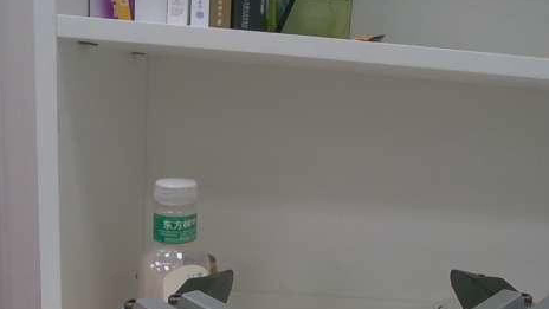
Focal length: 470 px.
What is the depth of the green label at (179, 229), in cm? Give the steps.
Real size ≈ 3.9 cm
Edges: (154, 229), (197, 229)
Size in pixels = 197 − 154 = 43 px
Depth = focal length × real size / size in pixels = 470 × 3.9 / 43 = 42.6 cm
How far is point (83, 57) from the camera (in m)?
0.44
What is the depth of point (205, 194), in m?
0.66
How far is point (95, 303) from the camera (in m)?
0.51
